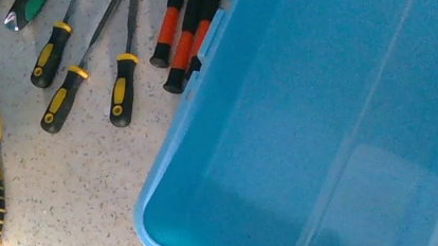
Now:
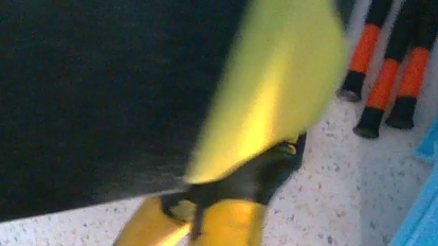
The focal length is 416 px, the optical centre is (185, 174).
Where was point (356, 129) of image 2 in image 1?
[165, 86]
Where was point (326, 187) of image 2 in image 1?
[151, 135]
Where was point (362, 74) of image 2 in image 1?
[167, 45]
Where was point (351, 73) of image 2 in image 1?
[159, 44]
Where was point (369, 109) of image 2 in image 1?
[173, 70]
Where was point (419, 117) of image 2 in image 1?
hidden
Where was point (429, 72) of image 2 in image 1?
hidden
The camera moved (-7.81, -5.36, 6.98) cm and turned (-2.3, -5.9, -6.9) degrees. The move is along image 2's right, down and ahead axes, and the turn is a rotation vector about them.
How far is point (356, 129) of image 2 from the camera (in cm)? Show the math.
Same point in image 1: (165, 86)
Lens distortion: small
Corrected for the turn = (165, 86) rotated by (2.3, 5.9, 6.9) degrees = (220, 69)
Disparity in x = 220 - 356 = -136 px
Pixels from centre = 220 - 185 = 35 px
Depth = (focal length * move right - pixels from centre * move ahead) / disparity = (416 * (-7.81) - 35 * 6.98) / (-136) = (-3248.96 - 244.3) / (-136) = -3493.26 / (-136) = 25.7 cm
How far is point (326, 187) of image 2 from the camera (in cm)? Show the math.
Same point in image 1: (151, 135)
Lens distortion: small
Corrected for the turn = (151, 135) rotated by (2.3, 5.9, 6.9) degrees = (200, 117)
Disparity in x = 200 - 326 = -126 px
Pixels from centre = 200 - 185 = 15 px
Depth = (focal length * move right - pixels from centre * move ahead) / disparity = (416 * (-7.81) - 15 * 6.98) / (-126) = (-3248.96 - 104.7) / (-126) = -3353.66 / (-126) = 26.6 cm
